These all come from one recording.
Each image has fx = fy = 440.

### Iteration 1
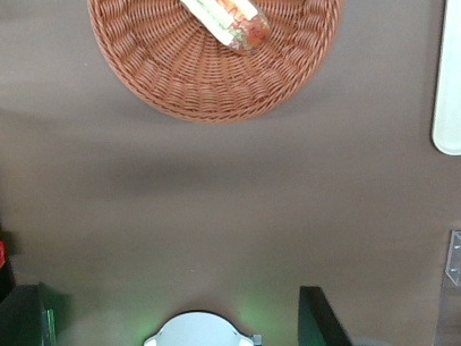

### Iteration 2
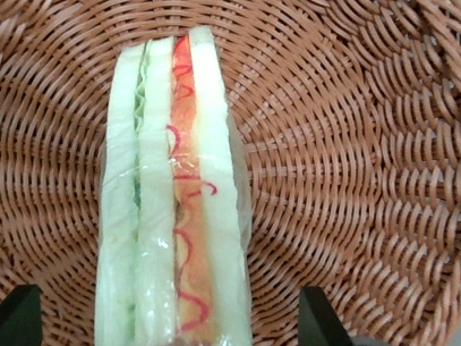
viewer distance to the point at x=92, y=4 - 218 mm.
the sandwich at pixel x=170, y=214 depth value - 151 mm.

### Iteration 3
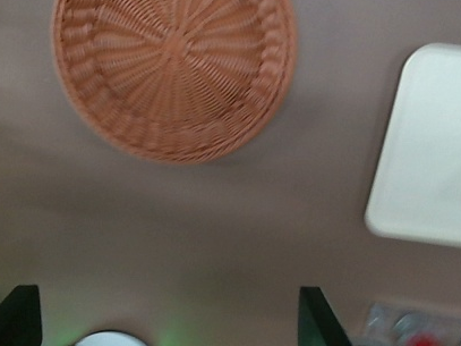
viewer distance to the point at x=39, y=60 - 579 mm.
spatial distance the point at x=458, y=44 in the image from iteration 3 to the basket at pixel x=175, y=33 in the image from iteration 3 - 353 mm.
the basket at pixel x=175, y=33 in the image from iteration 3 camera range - 548 mm.
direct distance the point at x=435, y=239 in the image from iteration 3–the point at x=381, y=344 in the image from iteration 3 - 192 mm.
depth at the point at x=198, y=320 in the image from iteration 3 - 736 mm.
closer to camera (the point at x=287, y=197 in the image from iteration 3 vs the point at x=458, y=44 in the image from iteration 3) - The point at x=458, y=44 in the image from iteration 3.
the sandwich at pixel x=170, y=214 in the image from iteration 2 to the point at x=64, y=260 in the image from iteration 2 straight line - 125 mm.
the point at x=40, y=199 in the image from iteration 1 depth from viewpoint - 659 mm.
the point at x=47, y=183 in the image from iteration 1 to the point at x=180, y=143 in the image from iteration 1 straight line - 214 mm.
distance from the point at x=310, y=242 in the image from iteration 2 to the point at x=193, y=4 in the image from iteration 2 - 143 mm.
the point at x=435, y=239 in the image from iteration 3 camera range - 655 mm.
